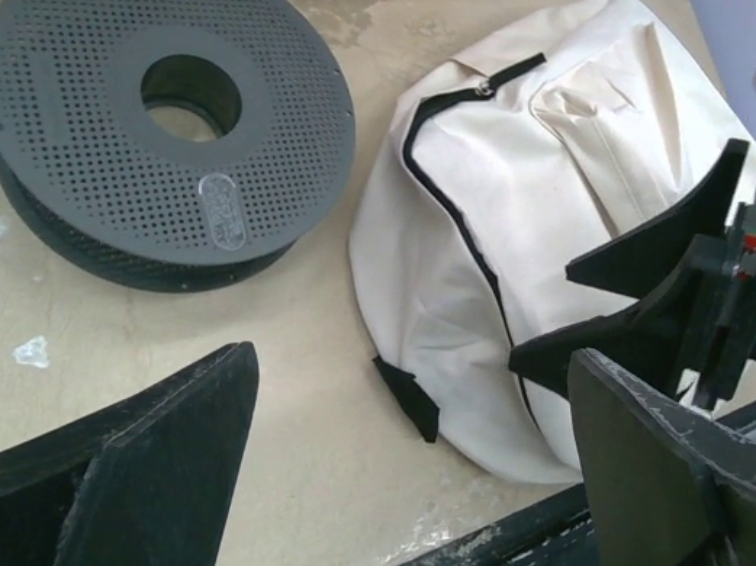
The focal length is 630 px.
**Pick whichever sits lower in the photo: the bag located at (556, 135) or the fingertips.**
the fingertips

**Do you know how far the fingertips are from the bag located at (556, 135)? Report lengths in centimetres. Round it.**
35

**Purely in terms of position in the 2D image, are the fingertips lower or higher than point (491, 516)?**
higher

